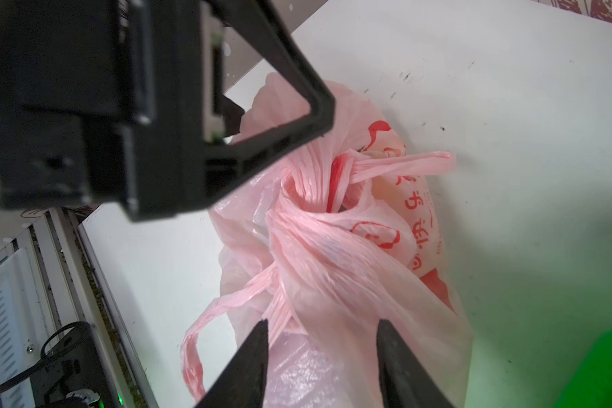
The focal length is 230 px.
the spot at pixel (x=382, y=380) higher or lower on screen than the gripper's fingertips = lower
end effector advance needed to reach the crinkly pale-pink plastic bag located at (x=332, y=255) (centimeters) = 3.3
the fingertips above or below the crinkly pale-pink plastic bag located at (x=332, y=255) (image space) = below
